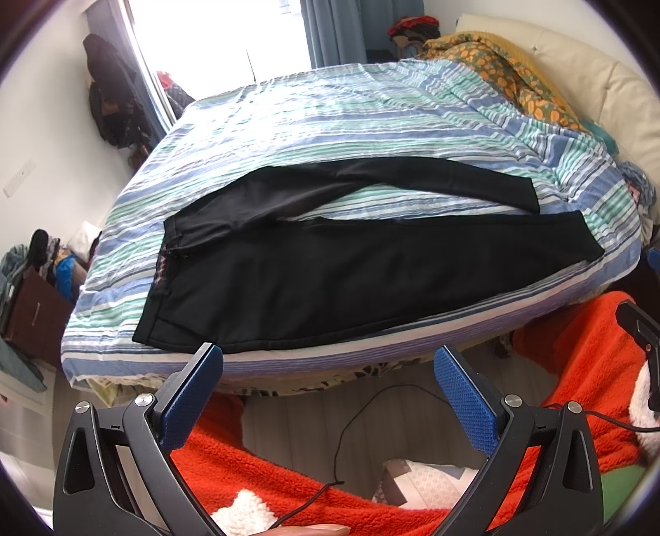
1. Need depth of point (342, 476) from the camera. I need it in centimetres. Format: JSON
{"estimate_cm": 53.5}
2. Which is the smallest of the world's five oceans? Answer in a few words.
The Arctic Ocean
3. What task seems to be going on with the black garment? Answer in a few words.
Folding the pants
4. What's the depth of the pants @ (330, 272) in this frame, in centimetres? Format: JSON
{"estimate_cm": 36.1}
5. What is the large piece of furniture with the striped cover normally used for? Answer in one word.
Sleeping
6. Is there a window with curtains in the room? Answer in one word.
Yes
